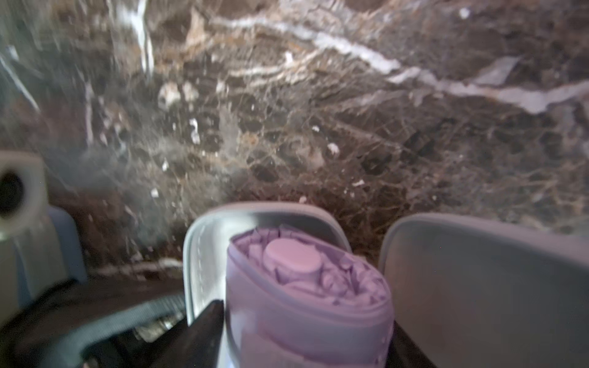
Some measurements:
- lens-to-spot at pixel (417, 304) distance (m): 0.100
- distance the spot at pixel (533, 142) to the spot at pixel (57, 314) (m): 0.220
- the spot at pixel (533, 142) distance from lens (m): 0.080
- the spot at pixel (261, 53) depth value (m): 0.103
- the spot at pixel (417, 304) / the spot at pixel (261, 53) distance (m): 0.139
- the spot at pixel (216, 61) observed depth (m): 0.110
